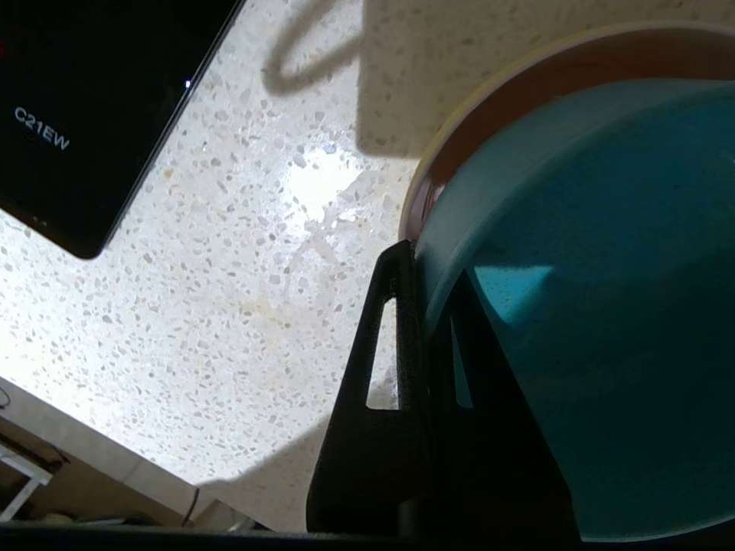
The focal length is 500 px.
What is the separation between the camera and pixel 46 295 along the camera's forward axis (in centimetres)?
22.7

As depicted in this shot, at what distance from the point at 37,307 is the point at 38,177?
0.069 m

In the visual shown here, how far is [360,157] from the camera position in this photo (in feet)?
0.613

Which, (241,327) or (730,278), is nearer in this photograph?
(730,278)

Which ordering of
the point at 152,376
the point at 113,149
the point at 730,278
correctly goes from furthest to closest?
the point at 152,376
the point at 113,149
the point at 730,278

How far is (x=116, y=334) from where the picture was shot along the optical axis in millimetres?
234

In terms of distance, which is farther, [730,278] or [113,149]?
[113,149]

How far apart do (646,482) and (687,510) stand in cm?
1.2

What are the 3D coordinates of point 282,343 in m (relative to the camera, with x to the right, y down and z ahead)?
(-0.039, 0.032, 0.229)

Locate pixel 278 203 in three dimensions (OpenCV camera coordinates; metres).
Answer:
(-0.035, -0.028, 0.198)

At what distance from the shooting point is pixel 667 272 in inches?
6.15

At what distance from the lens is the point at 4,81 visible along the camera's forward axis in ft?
0.586

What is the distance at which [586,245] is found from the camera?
6.01 inches

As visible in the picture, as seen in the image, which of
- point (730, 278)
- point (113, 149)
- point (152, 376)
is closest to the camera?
point (730, 278)

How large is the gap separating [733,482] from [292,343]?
0.546 feet

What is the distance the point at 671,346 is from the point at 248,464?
0.689ft

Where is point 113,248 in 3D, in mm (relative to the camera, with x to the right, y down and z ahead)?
(-109, -12, 213)

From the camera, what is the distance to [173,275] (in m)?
0.217

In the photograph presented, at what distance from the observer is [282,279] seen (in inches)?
8.41

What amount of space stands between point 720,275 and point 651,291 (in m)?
0.019

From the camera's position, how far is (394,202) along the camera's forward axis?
194mm

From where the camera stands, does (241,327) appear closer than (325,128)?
No

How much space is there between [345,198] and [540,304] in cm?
8.2
